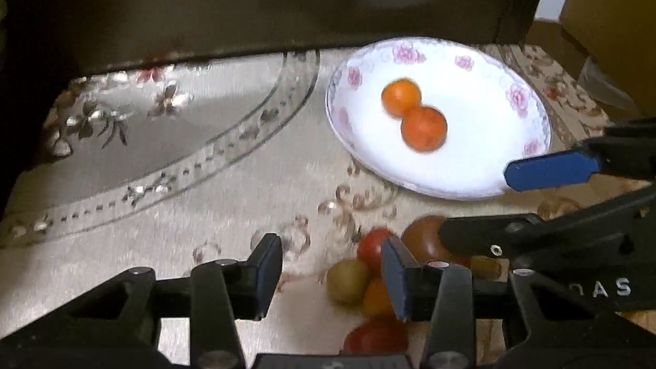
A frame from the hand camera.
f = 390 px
A straight line from the white flowered plate located at x=497, y=118 to the dark red tomato located at x=365, y=247 would be seven inches long.
The green fruit measures one inch across.
